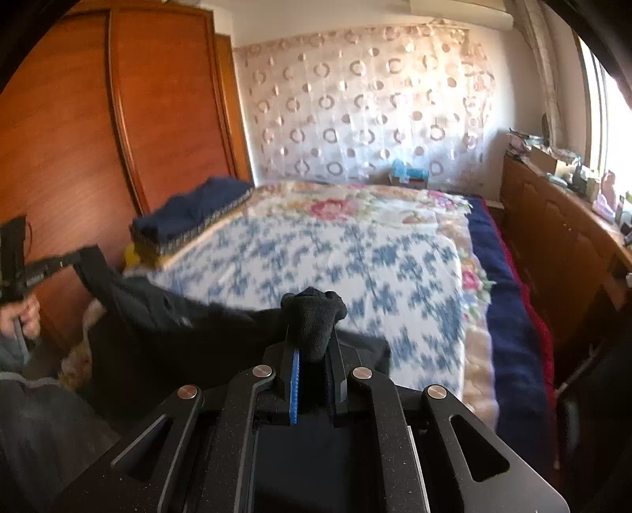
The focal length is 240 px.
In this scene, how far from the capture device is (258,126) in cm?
212.1

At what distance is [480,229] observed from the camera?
92.3 cm

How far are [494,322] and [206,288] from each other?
70.9 cm

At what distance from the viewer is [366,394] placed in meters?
0.069

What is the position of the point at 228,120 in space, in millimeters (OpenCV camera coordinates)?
(-518, -892, 1299)

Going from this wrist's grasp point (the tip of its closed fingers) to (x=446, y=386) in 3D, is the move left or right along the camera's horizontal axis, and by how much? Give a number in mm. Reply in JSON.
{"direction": "right", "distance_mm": 138}

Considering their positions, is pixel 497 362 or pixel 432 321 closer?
pixel 432 321

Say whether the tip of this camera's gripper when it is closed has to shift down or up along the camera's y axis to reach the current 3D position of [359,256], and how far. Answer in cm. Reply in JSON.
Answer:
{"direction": "up", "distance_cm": 4.5}

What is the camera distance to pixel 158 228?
422 mm

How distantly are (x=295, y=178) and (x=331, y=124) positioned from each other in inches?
26.14

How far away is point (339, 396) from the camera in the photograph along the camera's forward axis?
0.224ft

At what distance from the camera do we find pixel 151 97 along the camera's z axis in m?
0.766

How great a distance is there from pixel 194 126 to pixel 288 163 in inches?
50.42

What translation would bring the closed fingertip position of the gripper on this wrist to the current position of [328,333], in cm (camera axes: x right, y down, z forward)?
(0.6, -0.8, -3.5)

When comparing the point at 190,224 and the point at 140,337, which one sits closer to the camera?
the point at 140,337

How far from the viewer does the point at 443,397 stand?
0.060m

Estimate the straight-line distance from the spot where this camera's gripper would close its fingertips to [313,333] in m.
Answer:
0.038

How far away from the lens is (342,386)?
72 millimetres

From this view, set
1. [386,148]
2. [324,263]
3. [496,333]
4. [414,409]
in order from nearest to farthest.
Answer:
[414,409]
[324,263]
[496,333]
[386,148]

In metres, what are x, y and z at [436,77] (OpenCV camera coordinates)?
(0.996, -1.453, 1.319)

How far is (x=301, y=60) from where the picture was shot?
5.259ft

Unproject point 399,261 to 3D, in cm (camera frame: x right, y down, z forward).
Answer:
(14.6, 0.0, 38.4)

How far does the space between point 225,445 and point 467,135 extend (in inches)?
87.15

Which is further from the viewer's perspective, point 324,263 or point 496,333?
point 496,333

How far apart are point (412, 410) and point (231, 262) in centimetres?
42.8

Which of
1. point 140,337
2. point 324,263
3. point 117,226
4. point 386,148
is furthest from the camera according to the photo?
point 386,148
